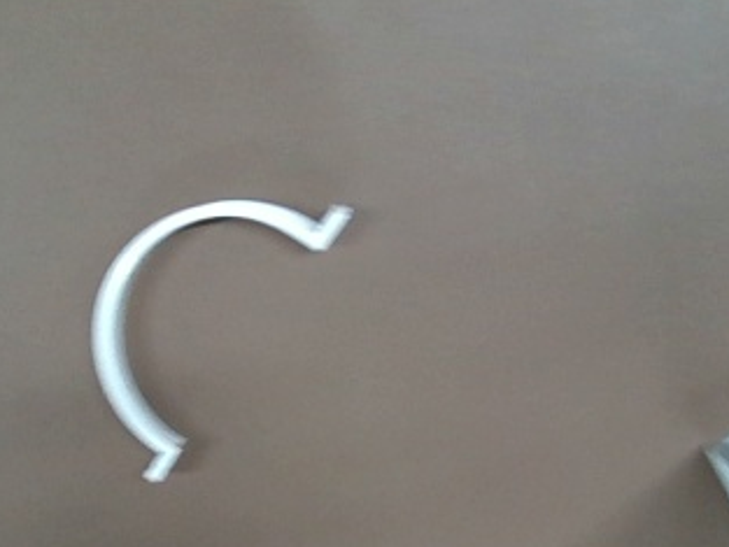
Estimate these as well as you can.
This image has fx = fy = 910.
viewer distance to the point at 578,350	55.2cm.
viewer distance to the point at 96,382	54.3cm.
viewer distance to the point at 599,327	55.1cm.
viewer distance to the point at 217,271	53.8cm.
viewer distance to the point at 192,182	53.2cm.
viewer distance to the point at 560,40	53.1cm.
